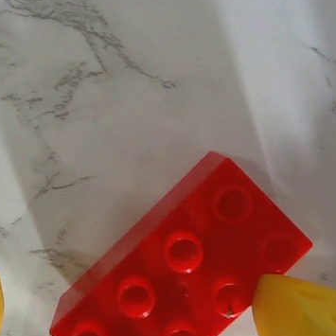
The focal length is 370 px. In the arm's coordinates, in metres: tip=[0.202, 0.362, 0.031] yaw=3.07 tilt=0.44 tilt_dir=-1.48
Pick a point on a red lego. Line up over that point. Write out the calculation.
Red lego: pixel (185, 268)
Spot straight below the gripper: (130, 292)
Gap right in the picture ≈ 0.015 m
Gap up in the picture ≈ 0.007 m
Picture right, in the arm's axes = (cos(yaw), sin(yaw)) = (cos(3.07), sin(3.07)) = (-0.997, 0.072)
Picture up, in the arm's axes = (-sin(yaw), cos(yaw)) = (-0.072, -0.997)
Move = gap right × picture right + gap up × picture up = 0.015 × (-0.997, 0.072) + 0.007 × (-0.072, -0.997) = (-0.015, -0.006) m
New position = tip + move = (0.202, 0.362) + (-0.015, -0.006) = (0.187, 0.356) m
Length of the move = √((-0.015)² + (-0.006)²) = 0.016 m
Lined up already (within 0.02 m)? 0.016 < 0.02, so yes
